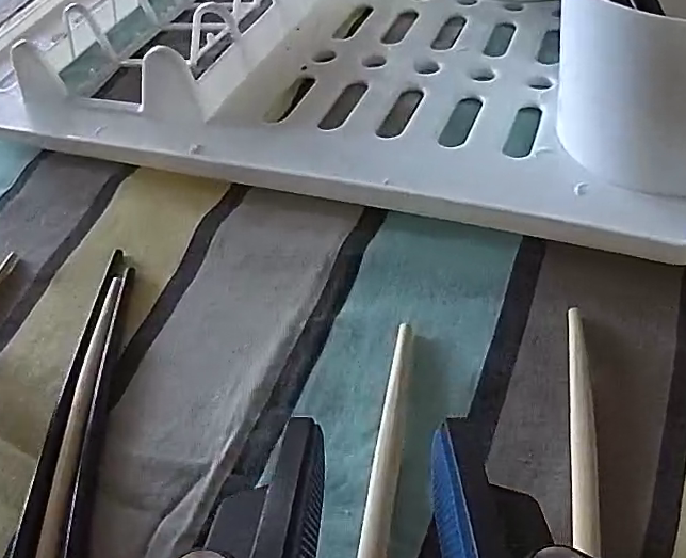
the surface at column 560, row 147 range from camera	20.6 centimetres
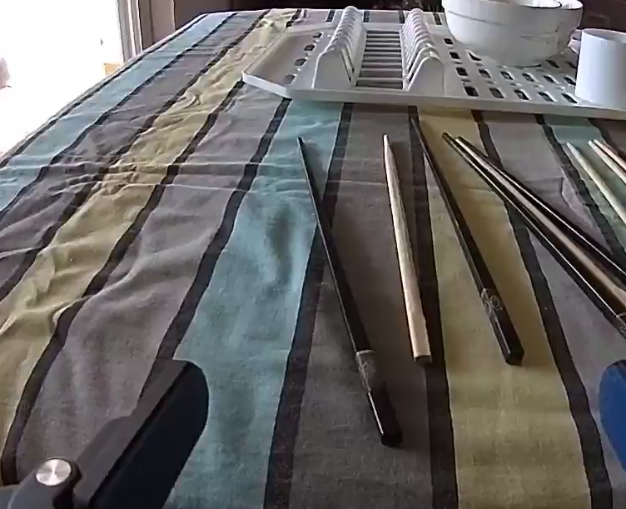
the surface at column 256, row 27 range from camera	65.0 centimetres
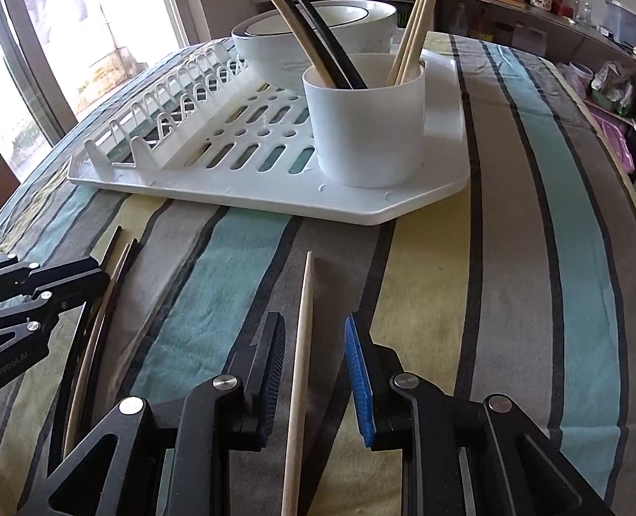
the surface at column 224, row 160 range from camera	21.5 centimetres
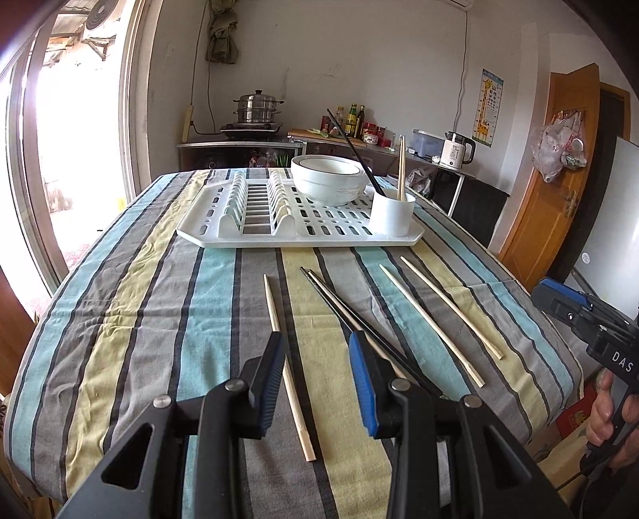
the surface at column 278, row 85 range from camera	131.3 centimetres
